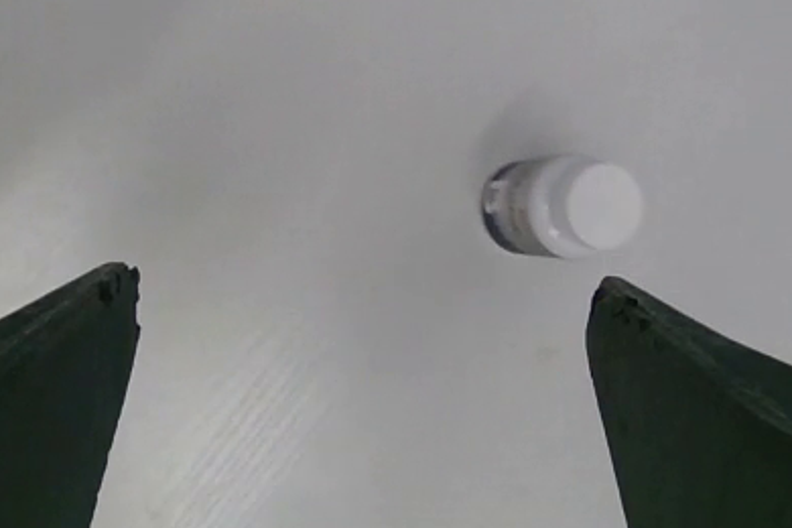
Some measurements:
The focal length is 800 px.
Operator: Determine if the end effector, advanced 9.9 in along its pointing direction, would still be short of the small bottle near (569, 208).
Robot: nope
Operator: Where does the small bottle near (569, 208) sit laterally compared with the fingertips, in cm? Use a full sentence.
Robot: The sideways correction needed to align the end effector with the small bottle near (569, 208) is 8.8 cm to the right.
